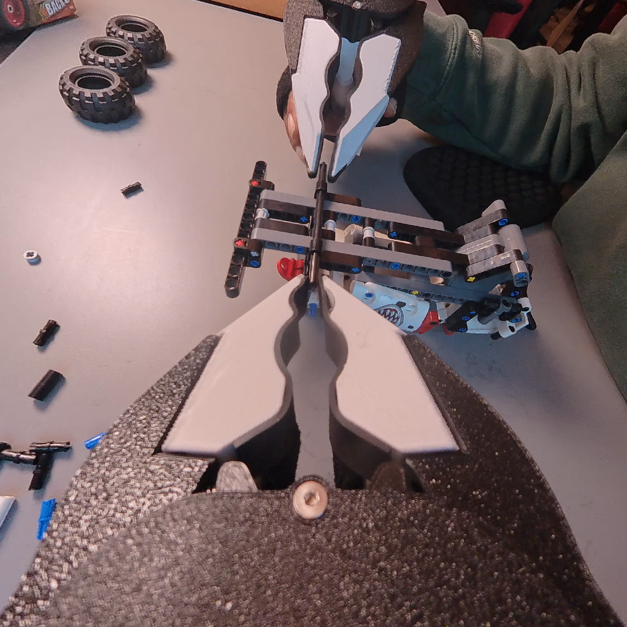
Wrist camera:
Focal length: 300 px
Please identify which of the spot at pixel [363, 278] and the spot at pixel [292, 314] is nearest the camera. Comparing the spot at pixel [363, 278] with the spot at pixel [292, 314], the nearer to the camera is the spot at pixel [292, 314].
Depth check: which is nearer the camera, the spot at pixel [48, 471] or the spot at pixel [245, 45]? Looking at the spot at pixel [48, 471] and the spot at pixel [245, 45], what sits nearer the lens is the spot at pixel [48, 471].
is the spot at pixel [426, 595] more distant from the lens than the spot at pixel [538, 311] No.
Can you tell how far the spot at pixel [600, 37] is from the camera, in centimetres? In this image, the depth of the spot at pixel [600, 37] is roughly 29.8 centimetres.
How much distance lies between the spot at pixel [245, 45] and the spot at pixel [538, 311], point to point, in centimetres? A string stretched from the spot at pixel [245, 45] to the spot at pixel [538, 311] would measure 48.1 centimetres.
